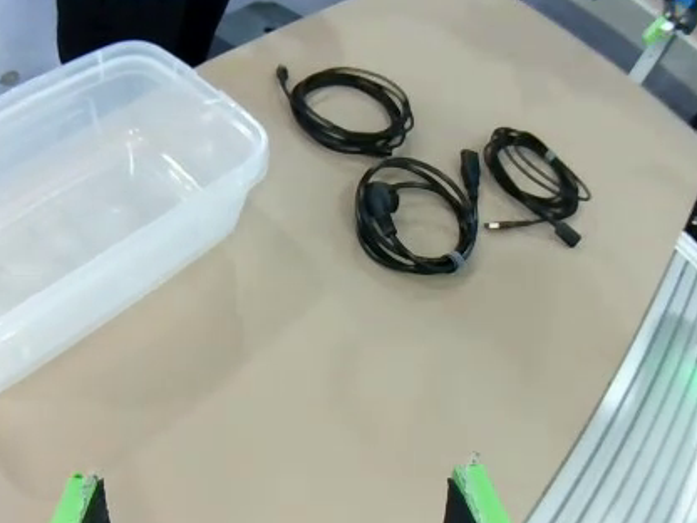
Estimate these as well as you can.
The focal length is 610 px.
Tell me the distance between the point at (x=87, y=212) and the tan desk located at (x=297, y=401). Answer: 26.9 cm.
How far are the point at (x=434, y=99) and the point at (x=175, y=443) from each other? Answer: 55.0 cm.
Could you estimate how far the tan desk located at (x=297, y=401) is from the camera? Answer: 49.6 cm.
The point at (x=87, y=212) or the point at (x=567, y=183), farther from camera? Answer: The point at (x=567, y=183).
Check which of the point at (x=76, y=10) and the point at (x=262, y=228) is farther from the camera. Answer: The point at (x=76, y=10).
